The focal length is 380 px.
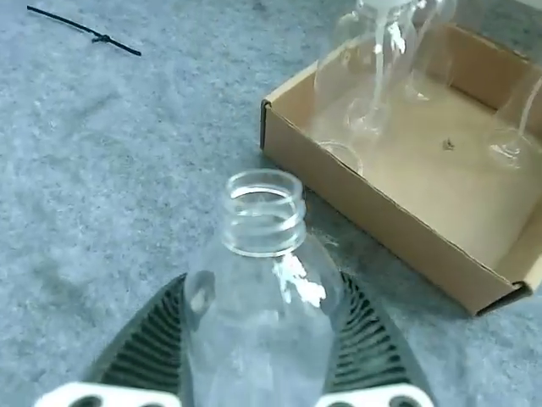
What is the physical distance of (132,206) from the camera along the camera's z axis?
208 millimetres

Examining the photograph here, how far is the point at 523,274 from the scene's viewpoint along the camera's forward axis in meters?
0.161

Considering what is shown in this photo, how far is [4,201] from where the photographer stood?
20.4 cm

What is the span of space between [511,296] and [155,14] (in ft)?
1.022

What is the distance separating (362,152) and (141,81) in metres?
0.157

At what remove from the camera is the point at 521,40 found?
0.328 meters

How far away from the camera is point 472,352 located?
178mm

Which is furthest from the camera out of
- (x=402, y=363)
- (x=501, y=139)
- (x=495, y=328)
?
(x=501, y=139)

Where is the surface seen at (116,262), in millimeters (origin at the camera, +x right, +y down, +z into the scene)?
(-81, 29, 189)

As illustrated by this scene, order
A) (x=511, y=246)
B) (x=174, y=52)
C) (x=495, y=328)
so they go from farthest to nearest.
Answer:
(x=174, y=52) > (x=511, y=246) > (x=495, y=328)

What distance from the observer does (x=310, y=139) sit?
0.191 meters

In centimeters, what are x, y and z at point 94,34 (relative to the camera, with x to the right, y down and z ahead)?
(-13.9, -12.7, 28.7)

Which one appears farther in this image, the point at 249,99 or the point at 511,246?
the point at 249,99

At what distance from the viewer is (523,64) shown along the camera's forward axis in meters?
0.243

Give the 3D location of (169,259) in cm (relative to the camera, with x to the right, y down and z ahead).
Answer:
(-5.6, 2.8, 19.2)

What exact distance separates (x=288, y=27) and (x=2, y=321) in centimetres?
27.5

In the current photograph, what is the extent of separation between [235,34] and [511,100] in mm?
206

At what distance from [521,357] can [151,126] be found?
0.776 feet

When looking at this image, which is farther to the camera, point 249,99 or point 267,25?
point 267,25

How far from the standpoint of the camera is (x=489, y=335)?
184 millimetres

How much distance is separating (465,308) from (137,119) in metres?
0.216

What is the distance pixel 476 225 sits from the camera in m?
0.217

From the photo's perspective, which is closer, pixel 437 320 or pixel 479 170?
pixel 437 320
